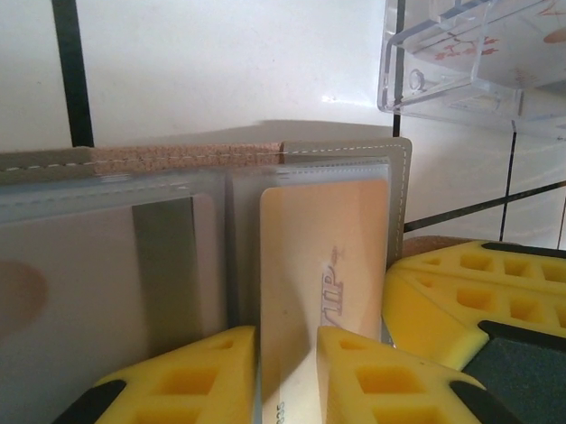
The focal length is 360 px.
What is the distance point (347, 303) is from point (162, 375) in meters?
0.058

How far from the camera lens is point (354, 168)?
104 mm

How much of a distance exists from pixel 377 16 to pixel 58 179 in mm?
102

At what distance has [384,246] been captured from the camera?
11.7cm

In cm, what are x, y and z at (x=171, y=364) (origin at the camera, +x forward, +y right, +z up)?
(7.1, -2.2, -3.0)

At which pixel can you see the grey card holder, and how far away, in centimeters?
[403, 187], 13.5 centimeters

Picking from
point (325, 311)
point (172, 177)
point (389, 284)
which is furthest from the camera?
point (389, 284)

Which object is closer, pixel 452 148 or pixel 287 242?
pixel 287 242

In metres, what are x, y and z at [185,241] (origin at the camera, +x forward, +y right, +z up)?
(0.078, -0.021, -0.006)

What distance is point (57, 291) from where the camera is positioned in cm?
6.2

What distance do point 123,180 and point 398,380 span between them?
0.225 ft

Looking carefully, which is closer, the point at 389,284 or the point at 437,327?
the point at 437,327

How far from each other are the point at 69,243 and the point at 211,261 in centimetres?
3.0

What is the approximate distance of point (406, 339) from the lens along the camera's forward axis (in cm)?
11.4

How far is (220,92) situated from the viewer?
0.086 metres

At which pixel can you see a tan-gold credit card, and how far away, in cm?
(324, 238), 9.6 cm

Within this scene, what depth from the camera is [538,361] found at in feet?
0.283

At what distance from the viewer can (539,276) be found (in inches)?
4.39

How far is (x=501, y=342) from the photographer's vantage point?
8.9cm
